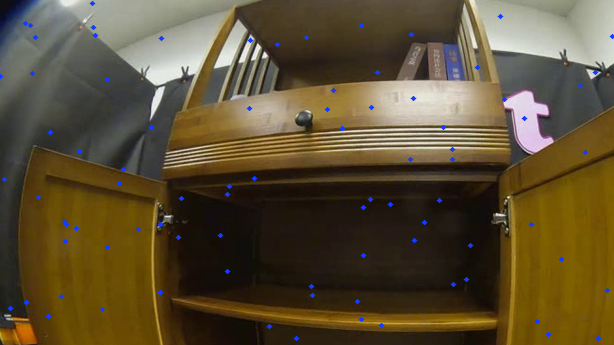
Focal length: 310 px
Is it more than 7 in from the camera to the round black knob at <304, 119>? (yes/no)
Yes
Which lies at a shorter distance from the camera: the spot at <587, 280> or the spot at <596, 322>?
The spot at <596, 322>
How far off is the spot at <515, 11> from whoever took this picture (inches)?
62.6 in
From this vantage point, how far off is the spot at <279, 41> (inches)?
34.5 in
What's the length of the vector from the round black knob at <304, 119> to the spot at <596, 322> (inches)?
17.0 in
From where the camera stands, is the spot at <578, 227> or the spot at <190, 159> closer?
The spot at <578, 227>
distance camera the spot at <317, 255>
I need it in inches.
31.0 in
